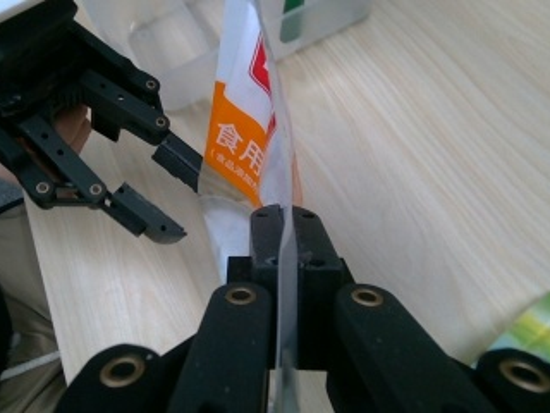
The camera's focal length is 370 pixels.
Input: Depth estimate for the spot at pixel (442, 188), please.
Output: 27.3 centimeters
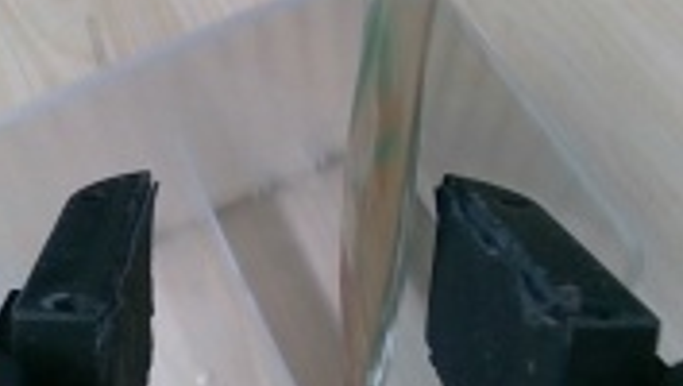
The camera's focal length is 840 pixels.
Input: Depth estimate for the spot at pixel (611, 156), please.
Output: 34.9 centimeters
